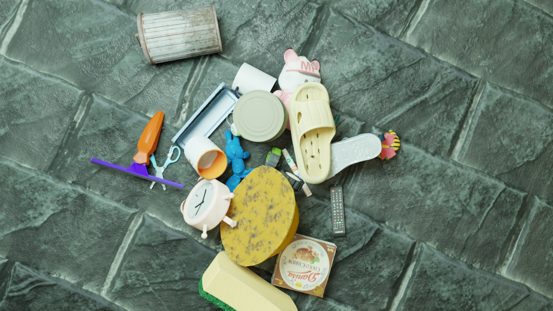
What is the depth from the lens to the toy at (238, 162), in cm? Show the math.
Opposite edges: (230, 131), (231, 192)
Real size parallel to the image plane ≈ 16.3 cm
Size in pixels = √((231 - 230)² + (192 - 131)²) = 61 px
Focal length ≈ 400 px
Depth = focal length · real size / size in pixels = 400 · 16.3 / 61 = 106.9 cm
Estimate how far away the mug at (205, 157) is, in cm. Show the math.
Opposite edges: (190, 139), (221, 175)
Real size parallel to the image plane ≈ 12.2 cm
Size in pixels = √((221 - 190)² + (175 - 139)²) = 48 px
Depth = focal length · real size / size in pixels = 400 · 12.2 / 48 = 101.7 cm
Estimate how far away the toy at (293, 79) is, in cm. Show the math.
Opposite edges: (301, 55), (286, 108)
Real size parallel to the image plane ≈ 14.7 cm
Size in pixels = √((301 - 286)² + (108 - 55)²) = 55 px
Depth = focal length · real size / size in pixels = 400 · 14.7 / 55 = 106.9 cm
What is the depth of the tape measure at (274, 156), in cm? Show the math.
Opposite edges: (277, 147), (270, 166)
Real size parallel to the image plane ≈ 5.5 cm
Size in pixels = √((277 - 270)² + (166 - 147)²) = 20 px
Depth = focal length · real size / size in pixels = 400 · 5.5 / 20 = 110.0 cm
